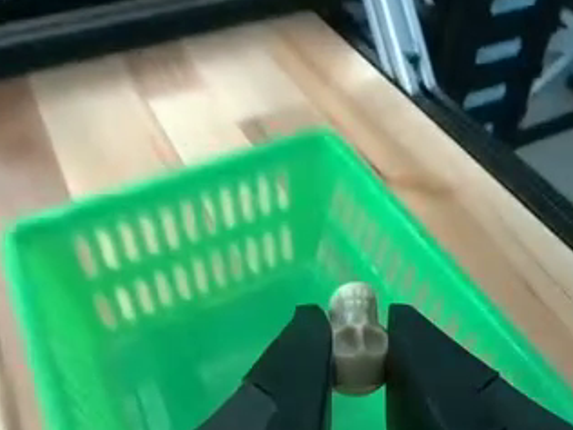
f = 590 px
Operator: Work out which of the pale trinket at (350, 325) and the spot at (441, 189) is closer to the camera.
Robot: the pale trinket at (350, 325)
Operator: Please tell me the depth of the spot at (258, 180) as seen from the camera. Give it in inches. No need to be exact. Spell it out.
Robot: eight inches
Operator: distance camera the spot at (347, 414)
Give it in inches. No need to be exact. Spell it out.
Robot: eight inches
Operator: Compute the depth of the spot at (559, 111) in camera coordinates. Give it in inches. No need to be exact. Spell it out.
Robot: seventy-one inches
Operator: camera to the spot at (87, 280) distance pls
Give it in inches. No need to be exact. Spell it out.
Robot: eight inches
Operator: Is the distance from the camera to the spot at (381, 60) smaller than the distance from the camera to the spot at (421, 24)?
Robot: yes
